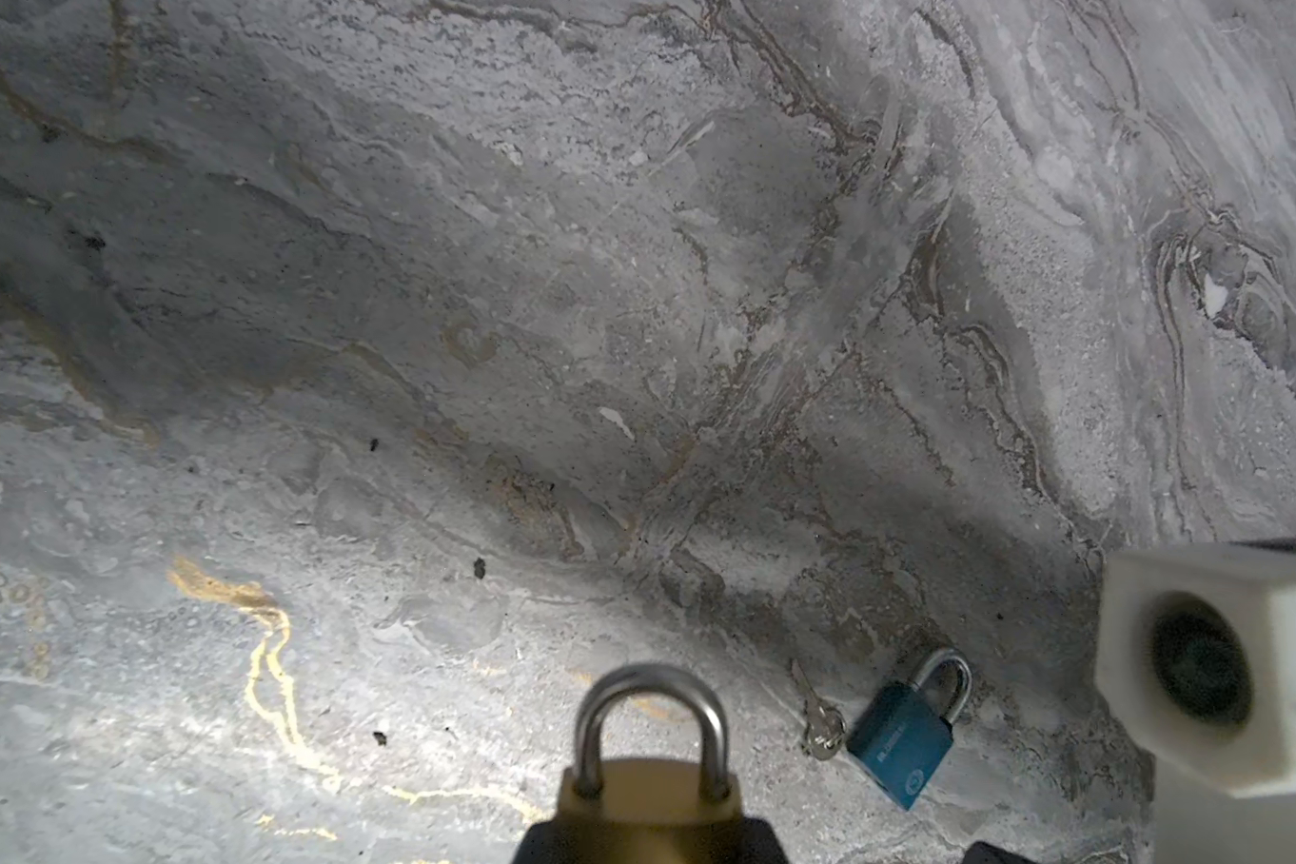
In this image, which is closer: the smaller blue padlock at (900, 738) or the brass padlock at (646, 814)? Tell me briefly.
Answer: The brass padlock is closer.
Let's figure out how wide the smaller blue padlock at (900, 738) is. Tell me briefly.
Answer: I'd estimate 36 mm.
The length of the smaller blue padlock at (900, 738) is what? Tell me briefly.
Answer: 61 mm end to end.
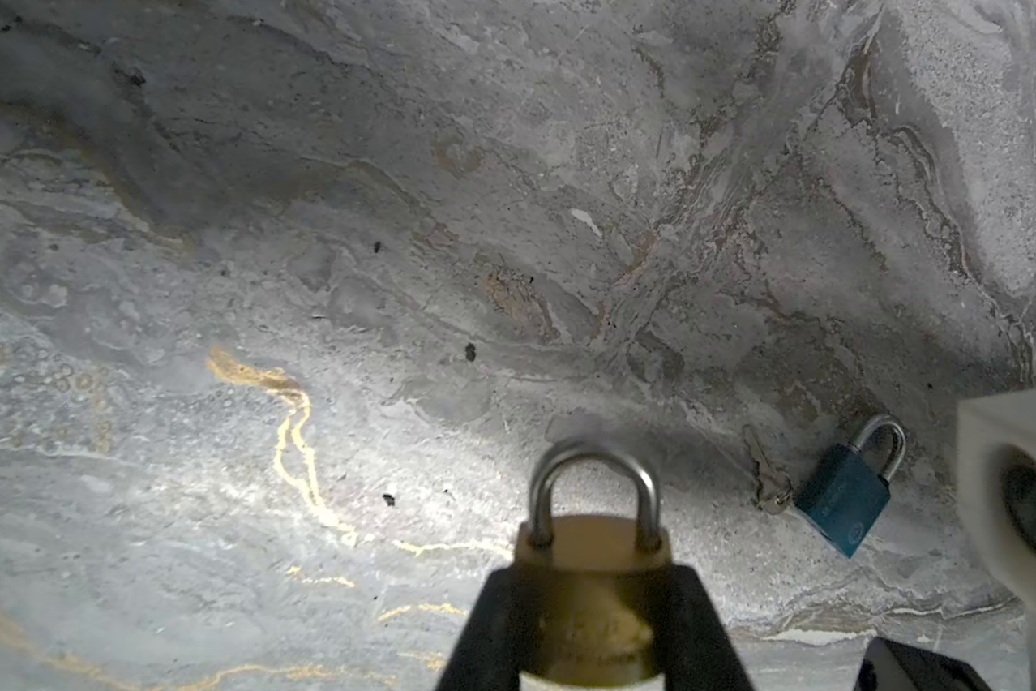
In this image, which is closer: the brass padlock at (590, 564) or the smaller blue padlock at (845, 495)? Tell me briefly.
Answer: The brass padlock is closer.
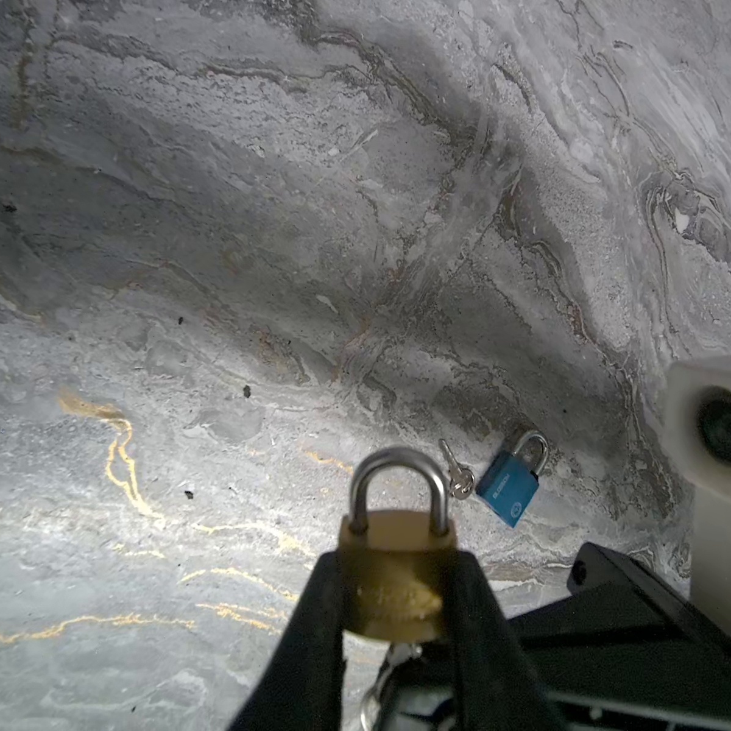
In this image, which is closer: the steel shackle at (440, 506) or the thin silver key? Tell me briefly.
Answer: The steel shackle is closer.
